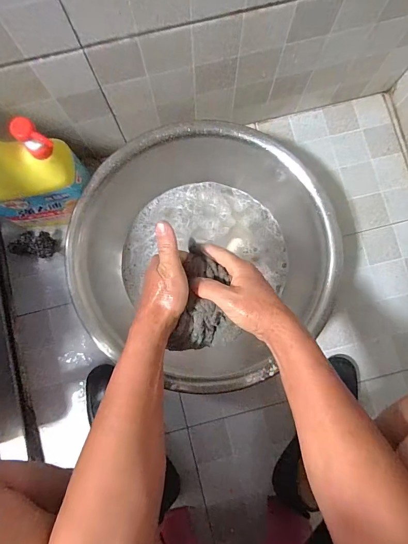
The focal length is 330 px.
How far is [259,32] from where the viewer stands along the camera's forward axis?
488 millimetres

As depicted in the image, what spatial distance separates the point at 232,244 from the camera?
2.263ft

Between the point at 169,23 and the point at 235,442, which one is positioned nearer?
the point at 169,23

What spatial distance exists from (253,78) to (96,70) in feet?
0.884

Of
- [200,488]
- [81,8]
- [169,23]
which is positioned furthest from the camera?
[200,488]

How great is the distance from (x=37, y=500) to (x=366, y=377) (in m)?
0.617

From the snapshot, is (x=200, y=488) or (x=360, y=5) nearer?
(x=360, y=5)

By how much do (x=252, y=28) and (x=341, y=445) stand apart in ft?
1.790

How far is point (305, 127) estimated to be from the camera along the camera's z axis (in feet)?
2.395

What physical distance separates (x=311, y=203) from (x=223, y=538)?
2.074 ft

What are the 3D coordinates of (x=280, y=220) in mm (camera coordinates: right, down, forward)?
(157, -107, 682)

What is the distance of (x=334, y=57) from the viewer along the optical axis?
582mm

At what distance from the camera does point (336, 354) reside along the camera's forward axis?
0.699m

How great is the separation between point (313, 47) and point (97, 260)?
0.516 m

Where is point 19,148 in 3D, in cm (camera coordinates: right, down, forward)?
(-25.9, -17.3, 46.5)

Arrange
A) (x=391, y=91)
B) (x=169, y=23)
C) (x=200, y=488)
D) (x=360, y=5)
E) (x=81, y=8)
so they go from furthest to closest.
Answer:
(x=391, y=91) > (x=200, y=488) > (x=360, y=5) > (x=169, y=23) > (x=81, y=8)

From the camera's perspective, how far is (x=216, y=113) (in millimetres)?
659

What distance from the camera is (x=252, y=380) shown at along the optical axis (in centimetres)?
54.0

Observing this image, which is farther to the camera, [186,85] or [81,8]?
[186,85]

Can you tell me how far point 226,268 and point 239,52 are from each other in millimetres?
352

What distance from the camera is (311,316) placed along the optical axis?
0.576m

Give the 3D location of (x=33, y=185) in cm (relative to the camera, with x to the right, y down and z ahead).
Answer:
(-26.7, -13.6, 51.9)

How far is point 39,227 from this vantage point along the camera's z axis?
69.0cm
